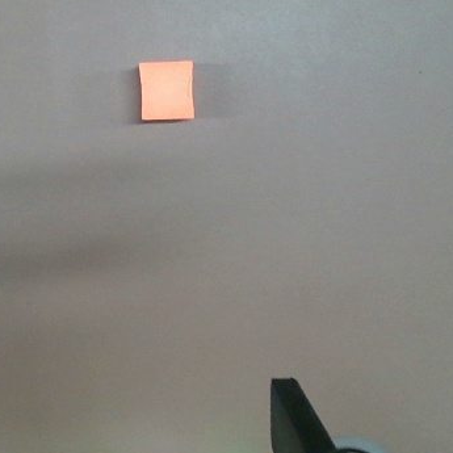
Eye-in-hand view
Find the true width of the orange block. Approx. 0.059 m.
